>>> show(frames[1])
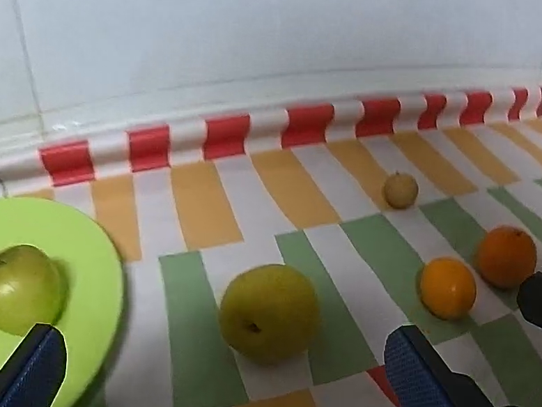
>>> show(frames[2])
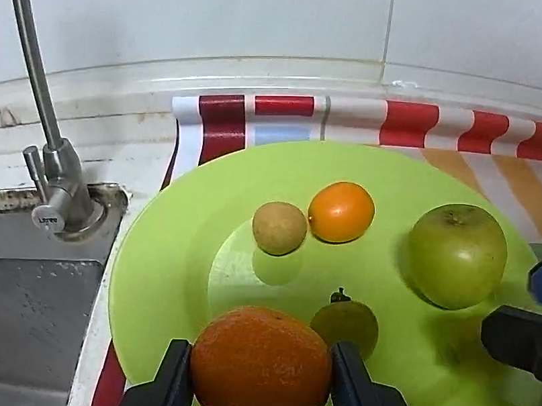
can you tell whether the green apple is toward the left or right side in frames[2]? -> right
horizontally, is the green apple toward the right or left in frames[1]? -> left
